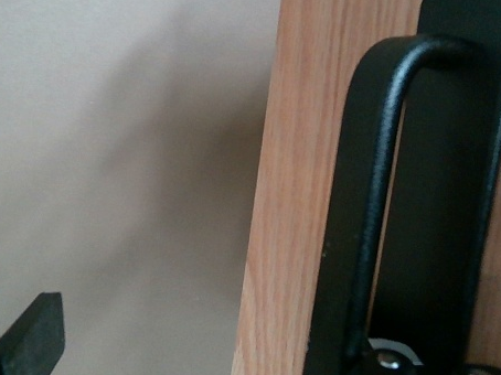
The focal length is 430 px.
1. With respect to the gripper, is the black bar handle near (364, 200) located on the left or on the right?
right
